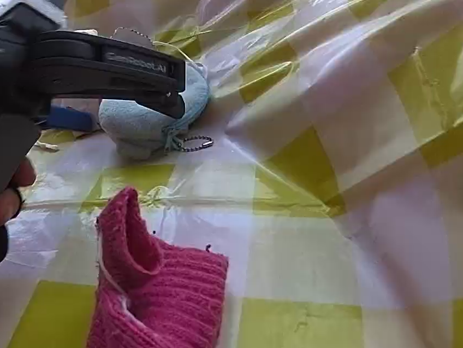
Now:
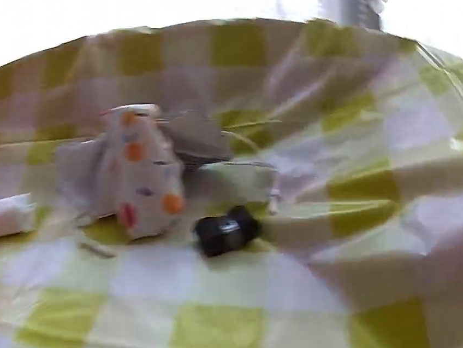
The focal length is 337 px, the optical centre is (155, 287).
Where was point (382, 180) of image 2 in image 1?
[281, 48]
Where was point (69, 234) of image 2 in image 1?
hidden
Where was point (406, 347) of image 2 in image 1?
[314, 179]
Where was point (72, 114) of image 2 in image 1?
hidden
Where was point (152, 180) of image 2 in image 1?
hidden
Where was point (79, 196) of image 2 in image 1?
hidden
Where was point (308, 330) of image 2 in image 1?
[213, 174]
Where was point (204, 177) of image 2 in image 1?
hidden
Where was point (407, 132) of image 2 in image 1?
[312, 12]
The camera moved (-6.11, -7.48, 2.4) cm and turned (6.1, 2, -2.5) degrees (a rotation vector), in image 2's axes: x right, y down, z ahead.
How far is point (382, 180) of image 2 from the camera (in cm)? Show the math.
Same point in image 1: (281, 48)
Lens distortion: too large to triangulate
Estimated depth ≈ 18.3 cm
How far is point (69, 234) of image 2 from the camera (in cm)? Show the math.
Same point in image 1: hidden, so can't triangulate
Estimated depth ≈ 30.6 cm
